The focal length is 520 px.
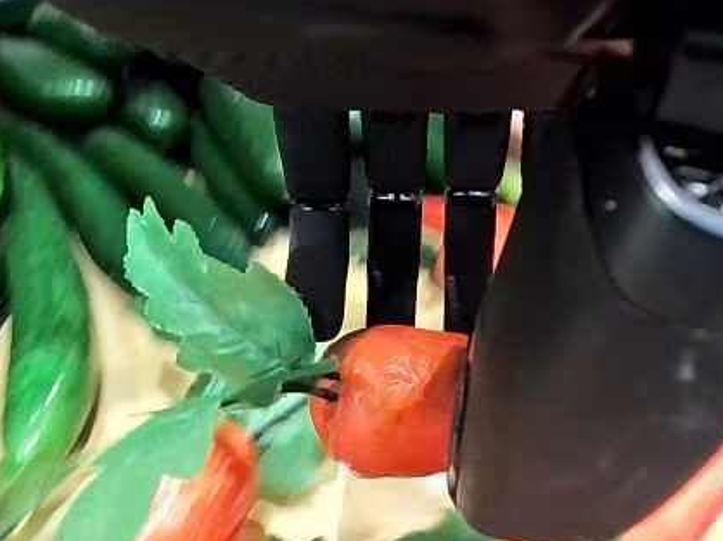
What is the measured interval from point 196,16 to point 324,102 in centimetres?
3.0

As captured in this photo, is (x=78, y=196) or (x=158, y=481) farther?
(x=78, y=196)

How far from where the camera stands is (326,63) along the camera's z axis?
0.209 feet

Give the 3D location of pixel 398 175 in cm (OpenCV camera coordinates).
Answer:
(1.0, -2.7, 14.6)

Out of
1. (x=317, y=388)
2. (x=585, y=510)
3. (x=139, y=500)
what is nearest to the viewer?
(x=585, y=510)

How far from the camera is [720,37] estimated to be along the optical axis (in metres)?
0.04

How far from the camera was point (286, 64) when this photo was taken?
0.07 meters

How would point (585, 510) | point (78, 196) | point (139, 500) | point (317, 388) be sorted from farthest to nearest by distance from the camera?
point (78, 196) > point (139, 500) > point (317, 388) > point (585, 510)

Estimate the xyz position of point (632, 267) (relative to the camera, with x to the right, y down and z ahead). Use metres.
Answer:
(0.025, 0.000, 0.046)

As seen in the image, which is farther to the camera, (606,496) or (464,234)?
(464,234)

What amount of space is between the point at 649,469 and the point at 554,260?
0.03m

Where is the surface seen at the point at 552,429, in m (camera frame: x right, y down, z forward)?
(0.024, 0.020, 0.064)

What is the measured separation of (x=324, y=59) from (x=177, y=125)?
310 mm

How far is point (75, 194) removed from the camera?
293 mm

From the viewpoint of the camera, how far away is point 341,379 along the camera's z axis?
0.356 ft

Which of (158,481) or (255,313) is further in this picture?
(158,481)

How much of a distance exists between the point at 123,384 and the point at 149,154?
0.526 ft

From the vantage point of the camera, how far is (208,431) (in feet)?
0.48

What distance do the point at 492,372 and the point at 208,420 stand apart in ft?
0.33

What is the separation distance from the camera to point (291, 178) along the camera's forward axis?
142 mm

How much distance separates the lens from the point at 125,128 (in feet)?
1.12

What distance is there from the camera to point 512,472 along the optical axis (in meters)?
0.07
